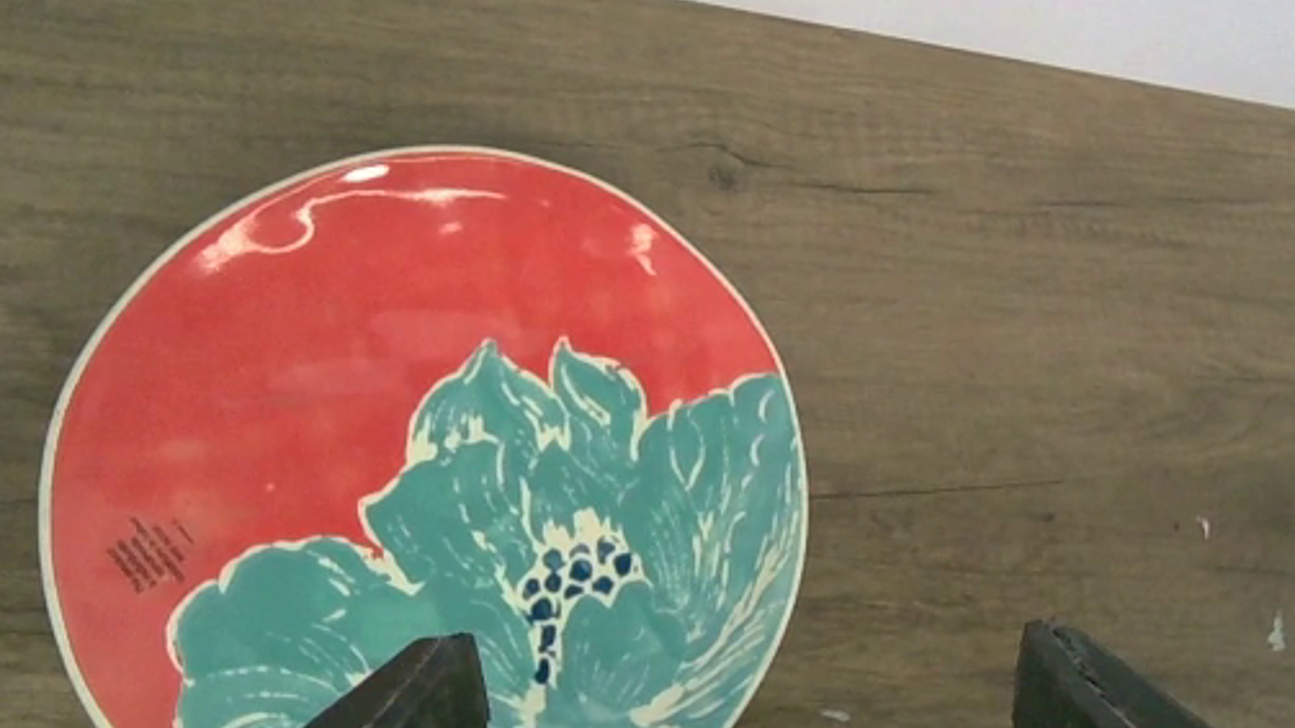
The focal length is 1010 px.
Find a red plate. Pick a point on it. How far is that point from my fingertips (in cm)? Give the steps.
Where the fingertips would meet: at (750, 692), depth ~ 9.5 cm
Red plate: at (400, 474), depth ~ 30.6 cm
Ahead = object depth - fingertip depth = 30.6 - 9.5 = 21.1 cm
Right of the fingertips ~ -10.5 cm
Down from the fingertips ~ 1.1 cm
Straight-line distance = sqrt(ahead**2 + right**2 + down**2) = sqrt(21.1**2 + (-10.5)**2 + 1.1**2) = 23.6 cm
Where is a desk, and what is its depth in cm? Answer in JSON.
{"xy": [1146, 343], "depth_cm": 46.5}
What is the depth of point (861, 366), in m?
0.41
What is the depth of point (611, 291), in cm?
34.2
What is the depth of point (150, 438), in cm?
27.9
